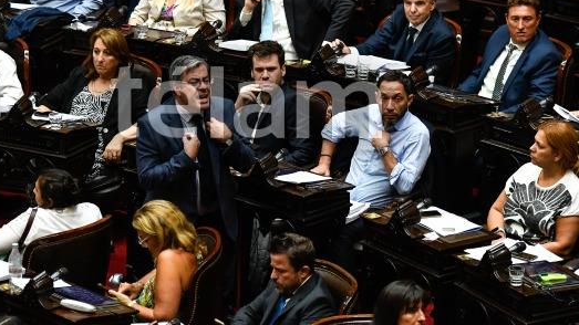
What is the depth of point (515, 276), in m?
10.141
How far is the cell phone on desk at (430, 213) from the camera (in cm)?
1128.9
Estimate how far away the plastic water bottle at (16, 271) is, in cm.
1082.8
